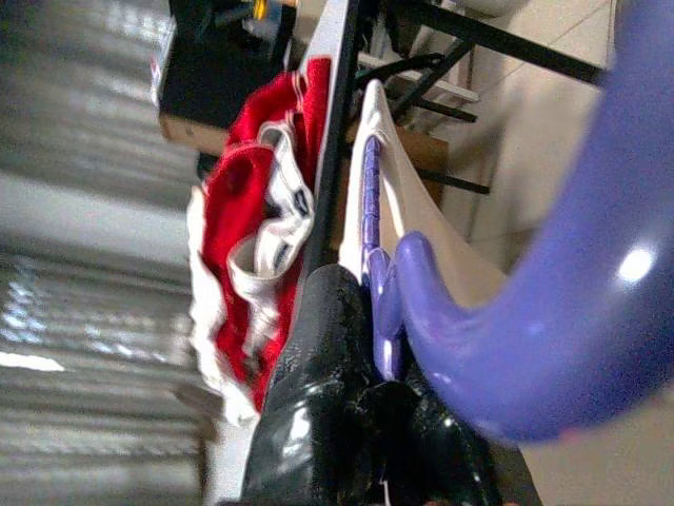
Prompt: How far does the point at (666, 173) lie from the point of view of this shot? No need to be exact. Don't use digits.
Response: four centimetres

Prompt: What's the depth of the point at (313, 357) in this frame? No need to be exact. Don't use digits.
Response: six centimetres

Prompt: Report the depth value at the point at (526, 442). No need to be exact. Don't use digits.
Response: five centimetres

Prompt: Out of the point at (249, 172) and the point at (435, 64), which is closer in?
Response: the point at (249, 172)

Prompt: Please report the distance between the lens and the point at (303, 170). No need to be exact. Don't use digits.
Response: fifty-two centimetres

